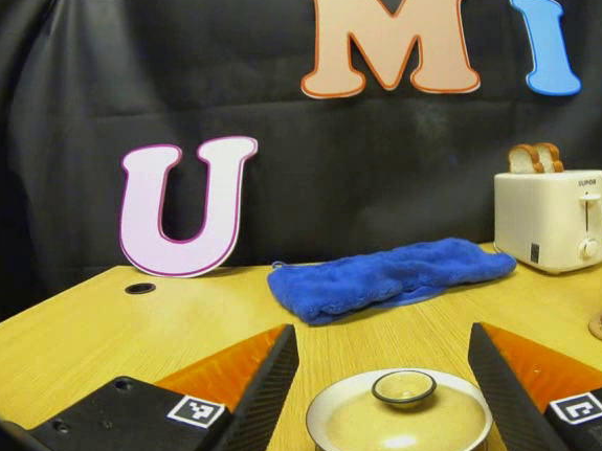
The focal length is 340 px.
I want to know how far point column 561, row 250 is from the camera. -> 347 mm
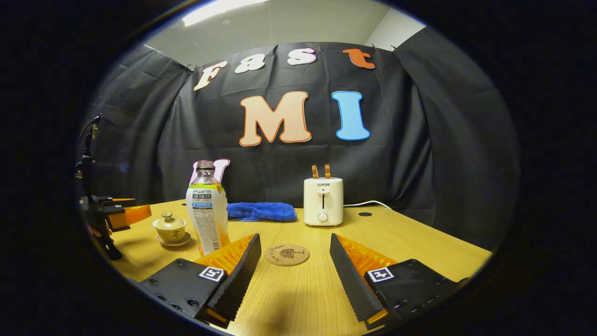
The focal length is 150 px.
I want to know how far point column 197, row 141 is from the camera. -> 786 mm
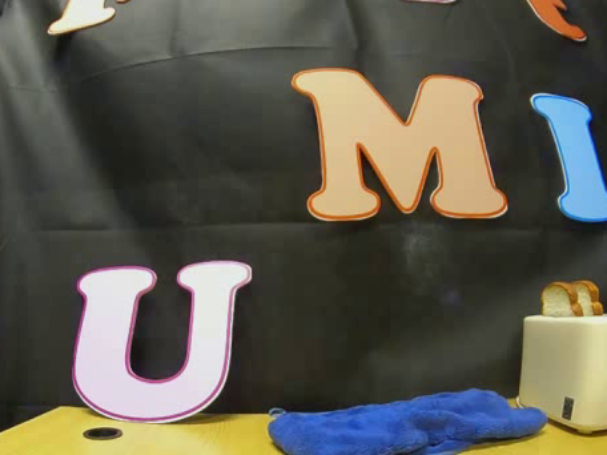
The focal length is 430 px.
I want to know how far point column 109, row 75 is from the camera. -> 754 mm
